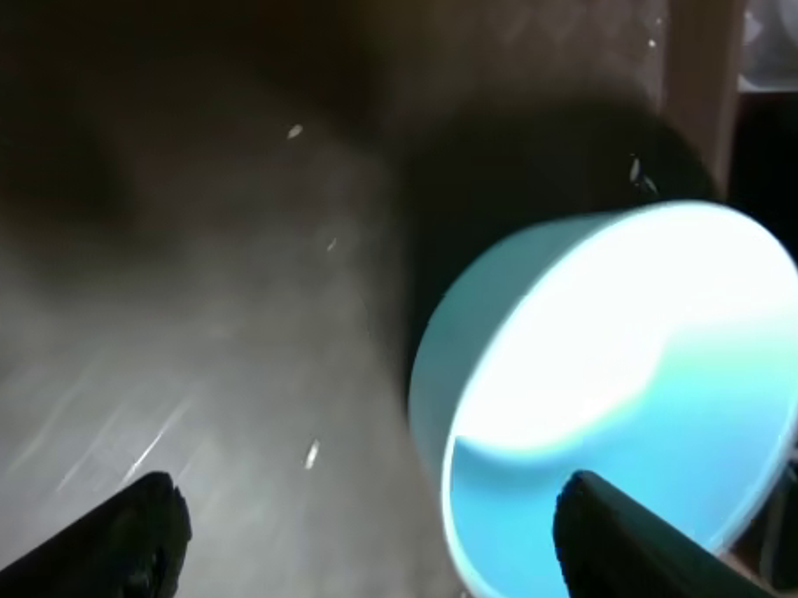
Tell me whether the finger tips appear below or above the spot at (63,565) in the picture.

above

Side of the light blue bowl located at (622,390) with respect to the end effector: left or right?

right

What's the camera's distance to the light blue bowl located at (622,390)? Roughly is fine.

8 inches

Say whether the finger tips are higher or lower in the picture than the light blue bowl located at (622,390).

lower

